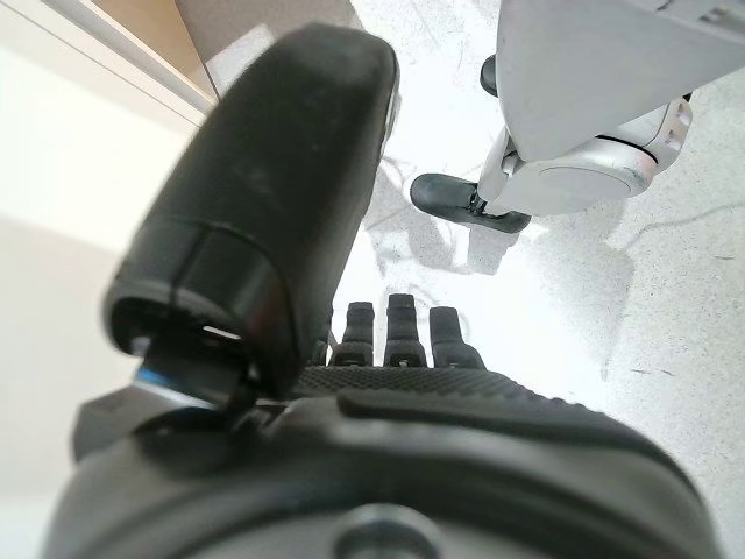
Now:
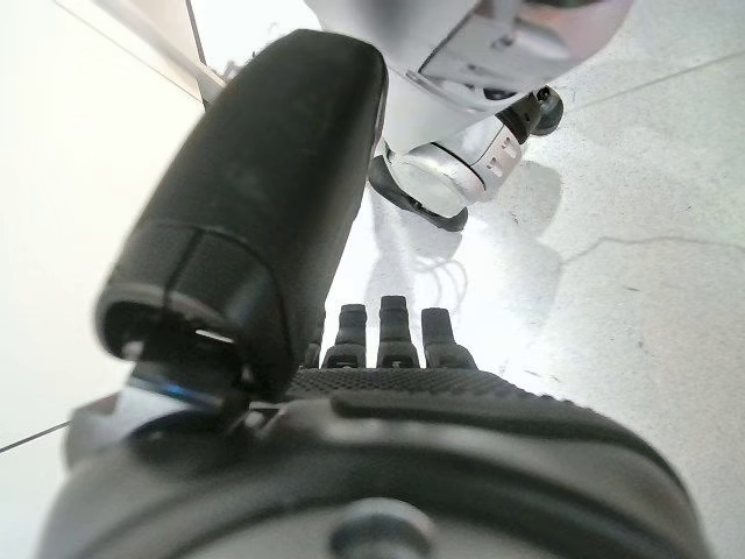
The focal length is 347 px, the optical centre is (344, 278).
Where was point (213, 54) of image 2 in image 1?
hidden
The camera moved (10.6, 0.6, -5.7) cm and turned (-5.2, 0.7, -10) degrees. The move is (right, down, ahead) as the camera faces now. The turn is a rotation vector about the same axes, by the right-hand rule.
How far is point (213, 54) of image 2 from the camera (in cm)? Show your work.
Match in image 1: hidden, so can't triangulate
Depth ≈ 84.9 cm
